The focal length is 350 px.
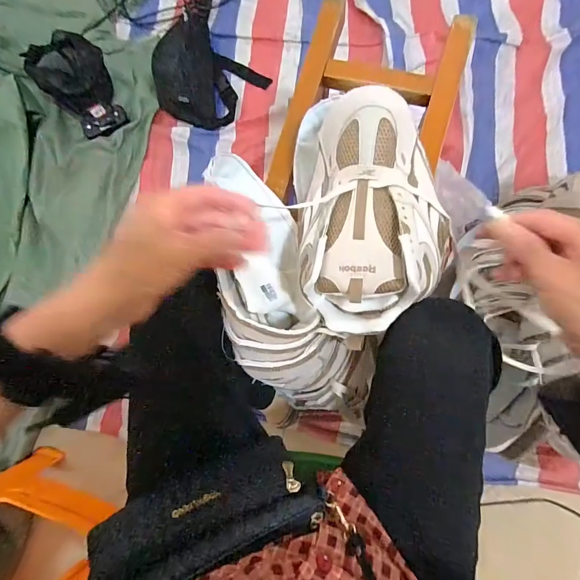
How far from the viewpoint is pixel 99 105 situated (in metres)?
0.834

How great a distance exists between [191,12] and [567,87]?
90.1 cm

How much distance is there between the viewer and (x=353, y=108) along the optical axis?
332 millimetres

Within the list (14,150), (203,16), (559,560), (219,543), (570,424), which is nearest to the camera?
(570,424)

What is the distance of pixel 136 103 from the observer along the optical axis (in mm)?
847

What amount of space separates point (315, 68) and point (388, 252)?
1.085ft

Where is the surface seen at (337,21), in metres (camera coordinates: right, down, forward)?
(0.069, -0.389, 0.509)

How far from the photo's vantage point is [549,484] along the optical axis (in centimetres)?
66.7

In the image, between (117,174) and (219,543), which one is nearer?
(219,543)

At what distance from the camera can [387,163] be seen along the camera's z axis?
0.342 metres

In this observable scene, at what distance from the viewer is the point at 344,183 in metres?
0.348

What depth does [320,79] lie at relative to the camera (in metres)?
0.502

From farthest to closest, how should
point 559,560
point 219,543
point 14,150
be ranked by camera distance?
1. point 14,150
2. point 559,560
3. point 219,543

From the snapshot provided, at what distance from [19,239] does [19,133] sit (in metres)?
0.237

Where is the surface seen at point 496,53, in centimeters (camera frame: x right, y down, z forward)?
(46.6, -53.3, 79.3)

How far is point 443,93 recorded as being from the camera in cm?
48.3

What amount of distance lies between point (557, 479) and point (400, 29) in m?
0.995

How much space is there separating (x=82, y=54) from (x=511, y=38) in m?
0.975

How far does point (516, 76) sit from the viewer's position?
0.779 meters

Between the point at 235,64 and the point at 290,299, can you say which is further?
the point at 235,64

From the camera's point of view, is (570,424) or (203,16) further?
(203,16)

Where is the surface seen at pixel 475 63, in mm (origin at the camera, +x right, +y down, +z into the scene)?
(419, -511, 793)

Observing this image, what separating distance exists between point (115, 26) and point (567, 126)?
3.647ft
